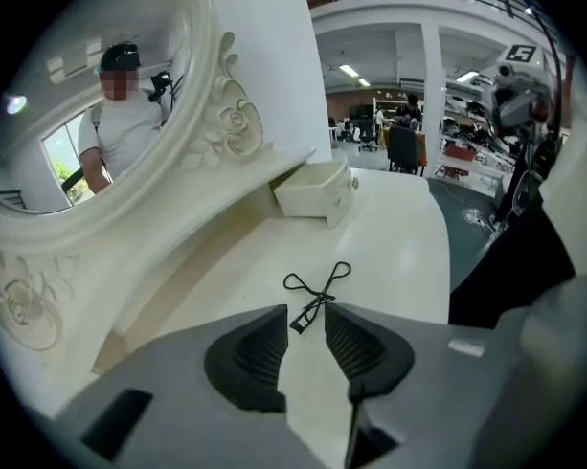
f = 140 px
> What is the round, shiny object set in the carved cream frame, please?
A mirror.
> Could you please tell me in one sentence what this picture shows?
A gripper reaches toward a small black looped tool lying on a cream-coloured vanity table with a mirror, in a large indoor workspace.
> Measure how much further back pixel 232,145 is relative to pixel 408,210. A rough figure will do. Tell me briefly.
Approximately 4 cm.
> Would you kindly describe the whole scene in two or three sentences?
A cream vanity with carved decoration, a mirror and a small open drawer fills much of the view, and a dark metal tool with looped handles lies on its top in front of black gripper jaws. The mirror reflects a person in a white shirt and dark cap. Behind the vanity is a busy room with office chairs, ceiling lights and assorted equipment.
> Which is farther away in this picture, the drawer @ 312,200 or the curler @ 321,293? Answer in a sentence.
The farther one is the drawer.
